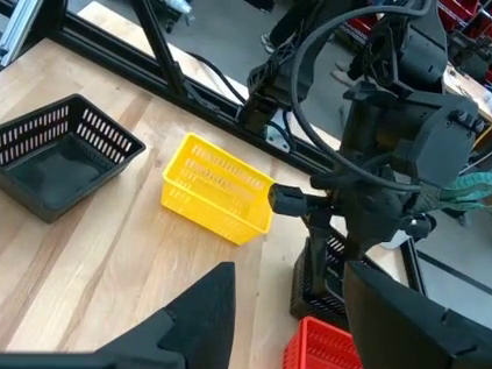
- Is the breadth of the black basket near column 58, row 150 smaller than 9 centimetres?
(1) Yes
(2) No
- 2
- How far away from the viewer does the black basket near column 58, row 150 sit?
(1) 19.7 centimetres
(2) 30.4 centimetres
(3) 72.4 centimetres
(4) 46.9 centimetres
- 4
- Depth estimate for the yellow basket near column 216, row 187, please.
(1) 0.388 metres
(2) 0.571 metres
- 2
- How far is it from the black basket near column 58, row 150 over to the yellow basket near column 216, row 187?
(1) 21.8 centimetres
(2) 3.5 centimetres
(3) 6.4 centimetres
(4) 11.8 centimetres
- 1
